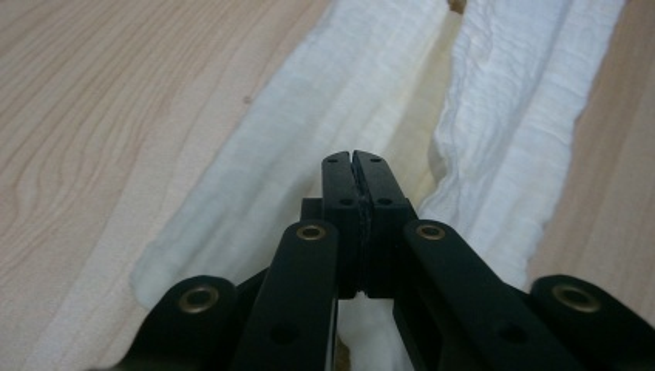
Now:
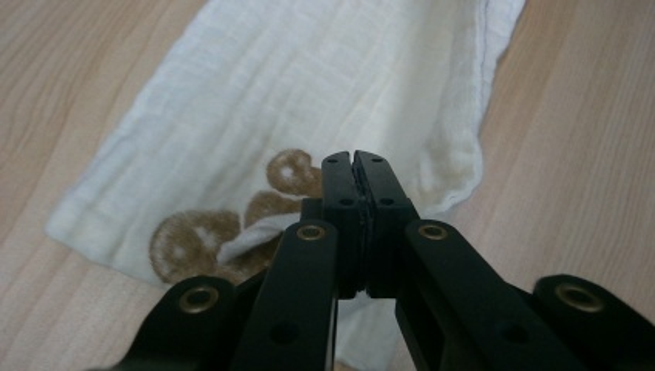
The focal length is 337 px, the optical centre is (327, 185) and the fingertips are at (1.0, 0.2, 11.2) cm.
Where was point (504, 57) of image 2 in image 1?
[580, 118]
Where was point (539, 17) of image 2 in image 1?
[613, 77]
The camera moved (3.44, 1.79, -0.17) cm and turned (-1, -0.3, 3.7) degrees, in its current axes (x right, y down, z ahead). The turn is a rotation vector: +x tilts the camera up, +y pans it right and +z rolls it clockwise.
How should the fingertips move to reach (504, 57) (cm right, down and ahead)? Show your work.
Match in image 1: (580, 118)
Lens distortion: small
Corrected for the turn = (580, 118) rotated by (1, 0.3, -3.7) degrees = (579, 95)
Disparity in x = 579 - 504 = 75 px
Pixels from centre = 579 - 327 = 252 px
Depth = (focal length * move right - pixels from centre * move ahead) / disparity = (337 * 3.44 - 252 * (-0.17)) / 75 = (1159.28 - (-42.84)) / 75 = 1202.12 / 75 = 16.0 cm
Right of the camera = (x - centre x) * depth / focal length = (504 - 327) * 16.0 / 337 = 8.4 cm
Down from the camera = (y - centre y) * depth / focal length = (57 - 185) * 16.0 / 337 = -6.1 cm
From the fingertips = (right, down, depth) - fingertips = (8.4, -6.1, 16.0) - (1.0, 0.2, 11.2) = (7.4, -6.3, 4.8) cm
Between the fingers? no
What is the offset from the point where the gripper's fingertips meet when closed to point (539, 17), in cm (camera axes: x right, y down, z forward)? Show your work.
Match in image 1: (613, 77)
Lens distortion: small
Corrected for the turn = (613, 77) rotated by (1, 0.3, -3.7) degrees = (610, 51)
Disparity in x = 610 - 539 = 71 px
Pixels from centre = 610 - 327 = 283 px
Depth = (focal length * move right - pixels from centre * move ahead) / disparity = (337 * 3.44 - 283 * (-0.17)) / 71 = (1159.28 - (-48.11)) / 71 = 1207.39 / 71 = 17.0 cm
Right of the camera ≈ 10.8 cm
Down from the camera ≈ -8.6 cm
From the fingertips = (right, down, depth) - fingertips = (10.8, -8.6, 17.0) - (1.0, 0.2, 11.2) = (9.8, -8.8, 5.8) cm
Between the fingers? no
